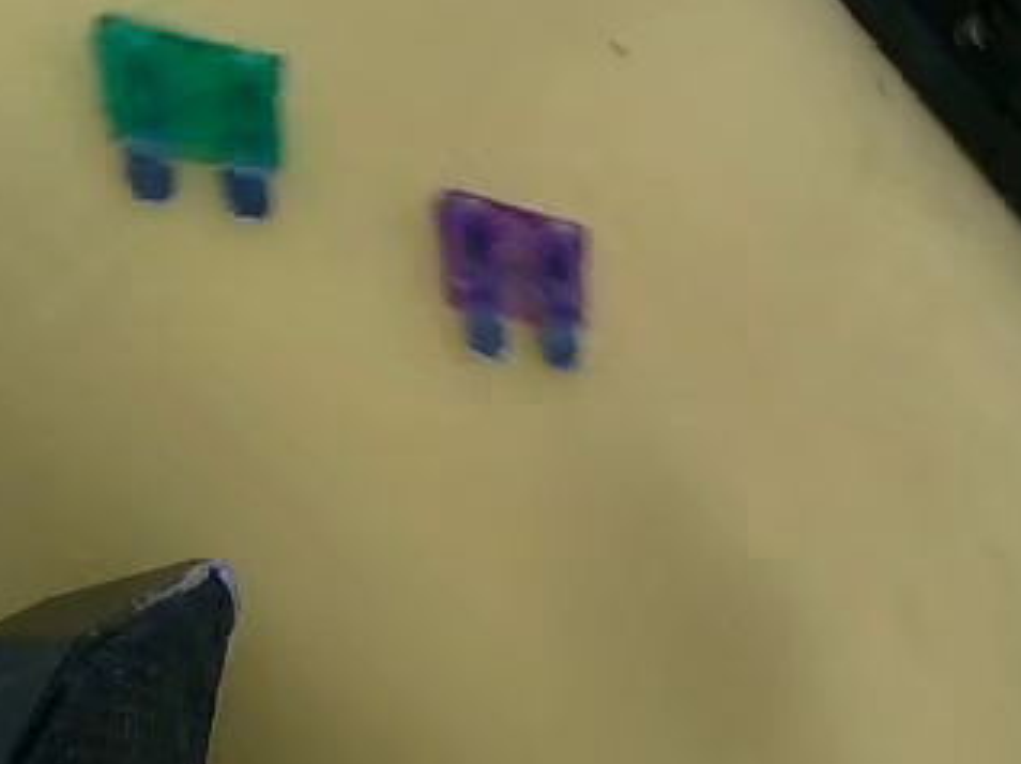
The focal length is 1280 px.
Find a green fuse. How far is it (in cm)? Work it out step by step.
Position in the image: (194, 97)
Endpoints: (101, 101), (281, 133)
Apparent span = √((281 - 101)² + (133 - 101)²) = 183 px
Physical span ≈ 1.8 cm
Distance from the camera = focal length × physical span / apparent span = 1280 × 1.8 / 183 = 12.6 cm
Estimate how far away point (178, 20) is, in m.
0.141
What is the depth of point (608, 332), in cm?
15.5
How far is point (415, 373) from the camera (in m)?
0.137
